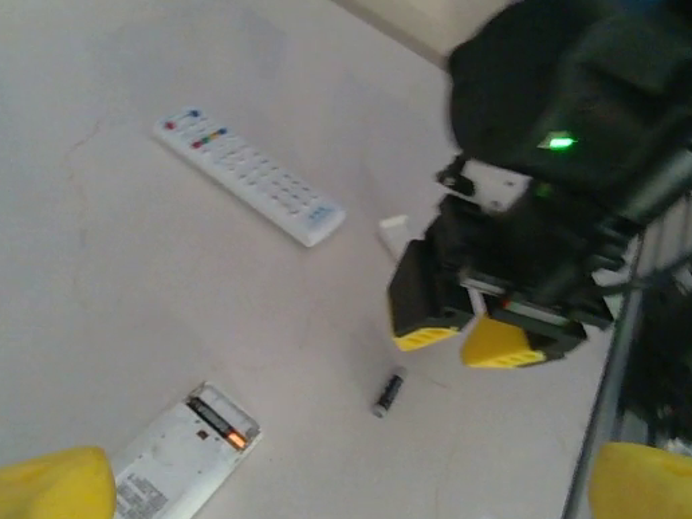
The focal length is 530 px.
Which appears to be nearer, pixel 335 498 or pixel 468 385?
pixel 335 498

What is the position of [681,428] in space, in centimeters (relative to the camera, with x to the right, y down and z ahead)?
(27.7, 13.9, 42.8)

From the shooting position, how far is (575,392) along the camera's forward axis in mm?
431

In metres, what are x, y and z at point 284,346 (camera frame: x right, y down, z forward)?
(-0.044, 0.062, 0.375)

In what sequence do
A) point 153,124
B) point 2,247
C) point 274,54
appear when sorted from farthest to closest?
point 274,54 > point 153,124 > point 2,247

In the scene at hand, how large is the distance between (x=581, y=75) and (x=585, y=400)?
0.34 m

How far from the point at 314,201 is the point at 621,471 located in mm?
375

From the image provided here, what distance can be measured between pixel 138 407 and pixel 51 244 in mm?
139

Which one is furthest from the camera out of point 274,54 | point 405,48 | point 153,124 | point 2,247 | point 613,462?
point 405,48

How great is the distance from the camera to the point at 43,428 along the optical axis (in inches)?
11.62

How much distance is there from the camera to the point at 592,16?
0.16 m

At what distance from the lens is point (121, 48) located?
526 millimetres

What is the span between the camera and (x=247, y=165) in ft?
1.47

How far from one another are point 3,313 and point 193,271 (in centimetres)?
12.4

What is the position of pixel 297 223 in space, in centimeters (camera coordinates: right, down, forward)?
(-3.9, -2.9, 42.4)

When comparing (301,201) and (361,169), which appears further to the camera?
(361,169)

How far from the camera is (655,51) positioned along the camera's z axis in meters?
0.17

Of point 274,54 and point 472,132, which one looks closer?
point 472,132

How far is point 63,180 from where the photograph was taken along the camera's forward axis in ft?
1.33

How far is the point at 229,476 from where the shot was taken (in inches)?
12.18

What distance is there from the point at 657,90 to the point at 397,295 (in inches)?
6.60

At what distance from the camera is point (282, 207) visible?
1.406 ft

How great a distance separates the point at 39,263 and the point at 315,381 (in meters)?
0.21
